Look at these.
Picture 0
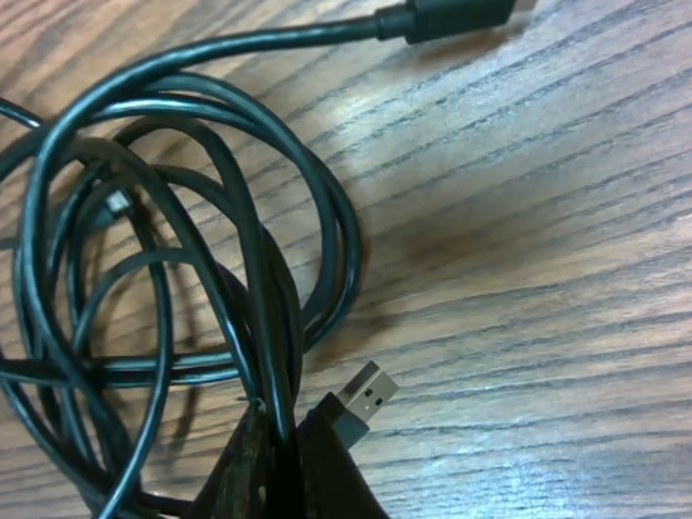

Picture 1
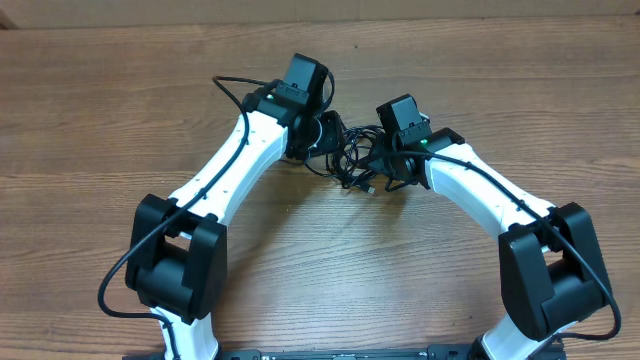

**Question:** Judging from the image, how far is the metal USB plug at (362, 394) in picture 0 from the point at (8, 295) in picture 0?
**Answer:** About 13.4 centimeters

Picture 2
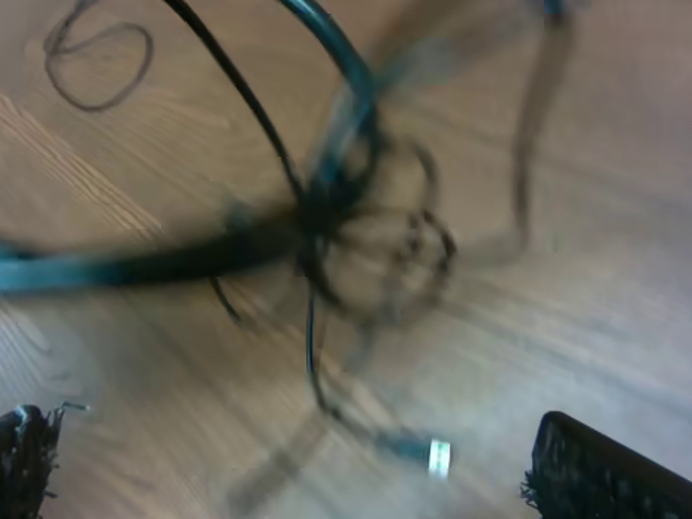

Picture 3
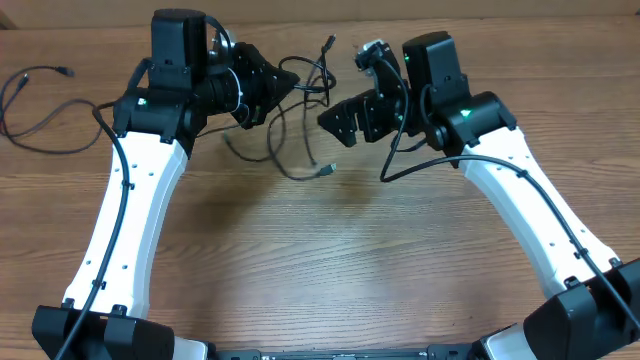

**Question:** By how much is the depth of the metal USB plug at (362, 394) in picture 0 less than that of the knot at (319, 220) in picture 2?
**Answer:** 25.9 centimeters

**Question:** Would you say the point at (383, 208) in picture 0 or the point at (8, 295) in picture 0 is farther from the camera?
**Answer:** The point at (8, 295) in picture 0

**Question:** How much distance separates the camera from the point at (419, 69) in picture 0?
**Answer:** About 13.1 centimeters

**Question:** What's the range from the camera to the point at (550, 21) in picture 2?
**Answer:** About 40.5 centimeters

